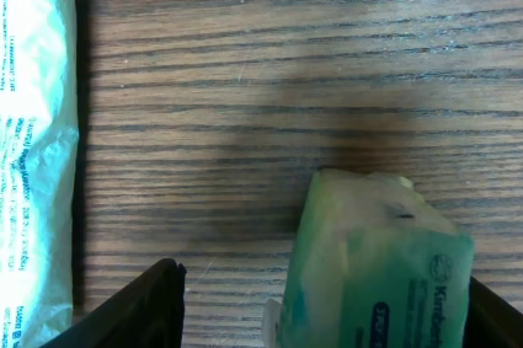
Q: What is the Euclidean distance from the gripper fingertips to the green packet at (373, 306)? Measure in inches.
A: 1.4
